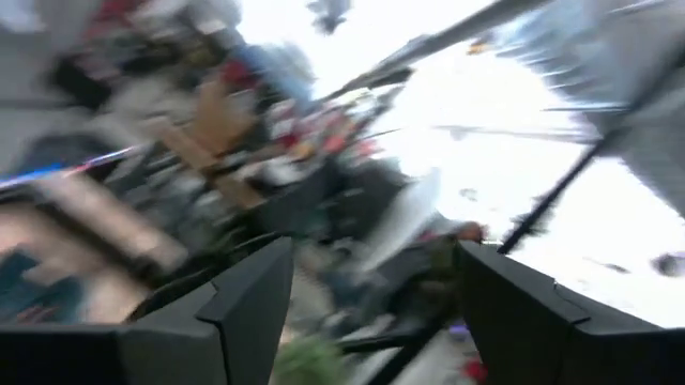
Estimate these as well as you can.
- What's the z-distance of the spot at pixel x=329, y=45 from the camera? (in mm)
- 3870 millimetres
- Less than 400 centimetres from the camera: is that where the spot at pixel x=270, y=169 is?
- yep
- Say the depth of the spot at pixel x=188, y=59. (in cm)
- 389.6 centimetres
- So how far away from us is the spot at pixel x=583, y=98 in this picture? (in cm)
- 237.0 centimetres
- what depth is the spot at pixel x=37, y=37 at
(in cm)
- 346.1 centimetres
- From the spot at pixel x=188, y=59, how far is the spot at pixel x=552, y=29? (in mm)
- 3564 millimetres
